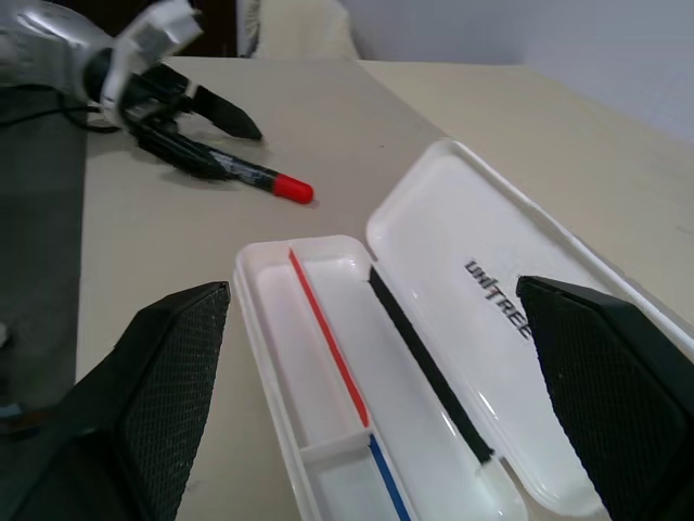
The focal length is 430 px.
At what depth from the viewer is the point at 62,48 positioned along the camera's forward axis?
0.327 meters

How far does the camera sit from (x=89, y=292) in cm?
26.4

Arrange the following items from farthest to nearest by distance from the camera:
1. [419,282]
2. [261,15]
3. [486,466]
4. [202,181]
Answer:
[261,15], [202,181], [419,282], [486,466]

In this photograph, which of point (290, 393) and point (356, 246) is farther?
point (356, 246)

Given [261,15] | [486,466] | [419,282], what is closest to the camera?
[486,466]

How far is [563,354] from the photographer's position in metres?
0.083

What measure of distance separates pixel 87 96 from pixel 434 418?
36.0 cm

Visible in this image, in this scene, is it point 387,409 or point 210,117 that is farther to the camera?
point 210,117

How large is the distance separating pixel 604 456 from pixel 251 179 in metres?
0.338

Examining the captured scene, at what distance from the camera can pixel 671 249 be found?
0.404 m

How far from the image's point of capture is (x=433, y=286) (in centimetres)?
27.0

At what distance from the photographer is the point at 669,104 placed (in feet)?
2.189

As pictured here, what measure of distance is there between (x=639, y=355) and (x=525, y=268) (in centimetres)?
17.3

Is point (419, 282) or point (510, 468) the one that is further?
point (419, 282)

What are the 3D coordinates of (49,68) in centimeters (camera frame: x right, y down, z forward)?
(-23.3, -15.3, 33.5)

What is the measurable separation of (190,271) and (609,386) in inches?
10.63

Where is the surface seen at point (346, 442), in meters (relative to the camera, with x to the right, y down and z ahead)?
(0.003, 0.090, 0.211)

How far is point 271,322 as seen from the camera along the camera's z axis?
268 millimetres

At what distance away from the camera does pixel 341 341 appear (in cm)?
26.3

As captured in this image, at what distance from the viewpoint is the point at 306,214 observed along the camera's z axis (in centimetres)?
36.6

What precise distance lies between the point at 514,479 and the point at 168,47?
14.24 inches

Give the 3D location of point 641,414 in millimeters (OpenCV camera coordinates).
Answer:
(44, 22, 61)

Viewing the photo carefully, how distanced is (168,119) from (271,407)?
269 millimetres
